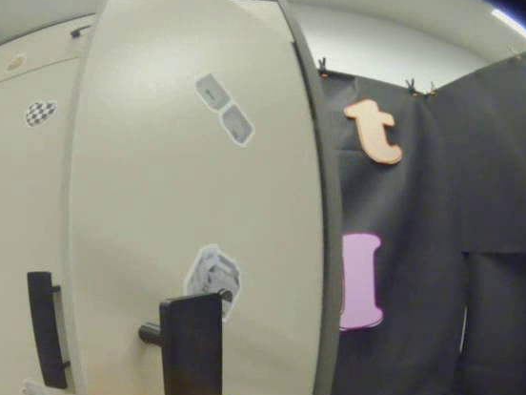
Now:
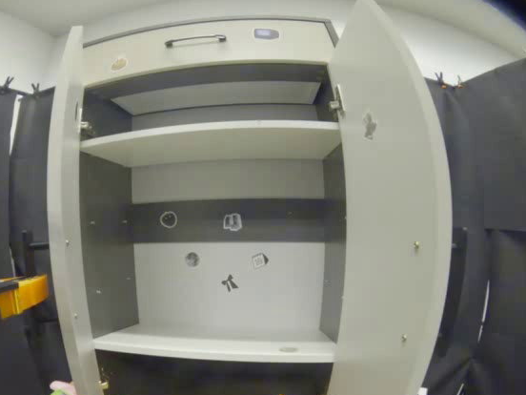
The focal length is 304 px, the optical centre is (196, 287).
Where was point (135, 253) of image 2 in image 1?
hidden
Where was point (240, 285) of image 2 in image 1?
hidden
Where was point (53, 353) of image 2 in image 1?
out of view
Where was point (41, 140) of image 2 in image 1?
out of view
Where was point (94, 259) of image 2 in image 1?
out of view
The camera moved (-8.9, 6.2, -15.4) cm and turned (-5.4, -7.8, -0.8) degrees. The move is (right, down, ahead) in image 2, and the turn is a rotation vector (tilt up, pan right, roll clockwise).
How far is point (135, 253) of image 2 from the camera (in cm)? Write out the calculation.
Same point in image 1: hidden, so can't triangulate
Depth by eye ~ 83.8 cm
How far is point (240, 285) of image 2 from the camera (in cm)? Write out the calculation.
Same point in image 1: hidden, so can't triangulate
Depth by eye ~ 80.2 cm
